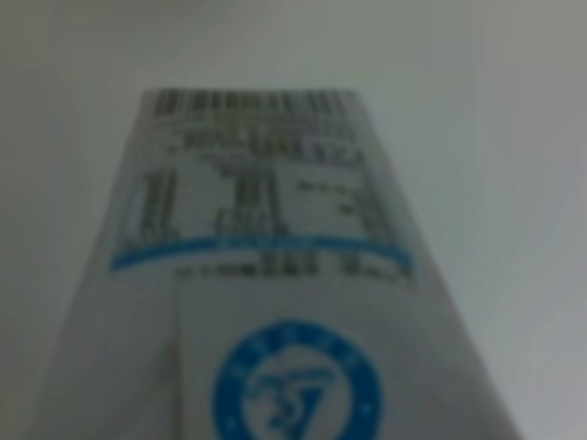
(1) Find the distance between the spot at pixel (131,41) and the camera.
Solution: 35.7 centimetres
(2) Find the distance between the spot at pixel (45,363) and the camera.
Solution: 37.7 centimetres
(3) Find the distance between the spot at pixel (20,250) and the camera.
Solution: 37.2 centimetres
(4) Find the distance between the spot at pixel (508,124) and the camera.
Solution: 34.3 centimetres
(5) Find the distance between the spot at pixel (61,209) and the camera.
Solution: 36.8 centimetres
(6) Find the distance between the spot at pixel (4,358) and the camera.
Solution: 37.9 centimetres
